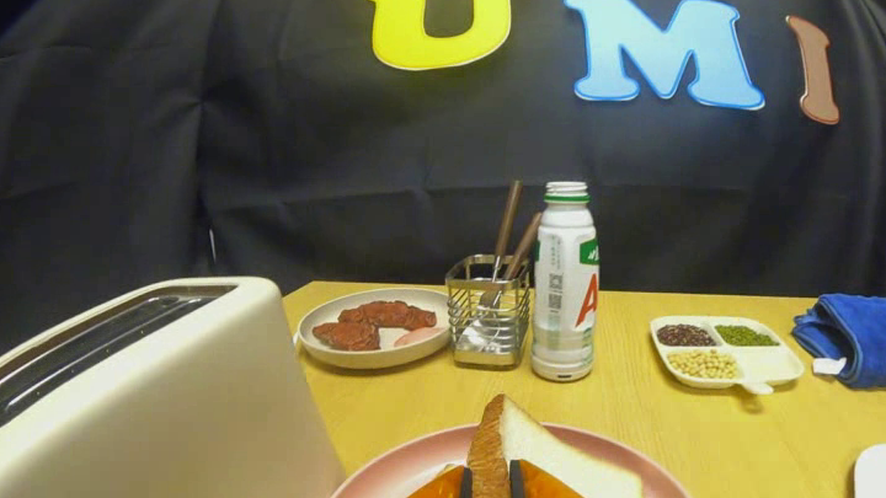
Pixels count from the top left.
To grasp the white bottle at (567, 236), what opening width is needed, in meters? 0.057 meters
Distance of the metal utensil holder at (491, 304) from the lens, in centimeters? 39.8 centimeters
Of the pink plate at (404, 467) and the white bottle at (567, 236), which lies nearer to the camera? the pink plate
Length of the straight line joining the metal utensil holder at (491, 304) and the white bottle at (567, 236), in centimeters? 11.6 centimeters
